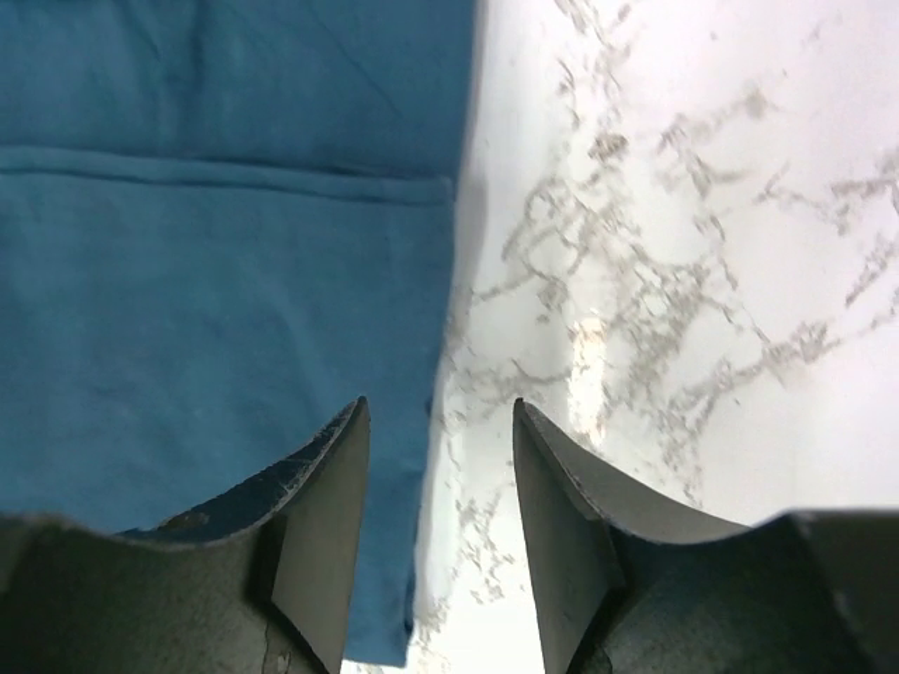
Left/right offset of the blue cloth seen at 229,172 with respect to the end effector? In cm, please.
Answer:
7.6cm left
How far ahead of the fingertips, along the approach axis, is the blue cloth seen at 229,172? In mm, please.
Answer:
~94mm
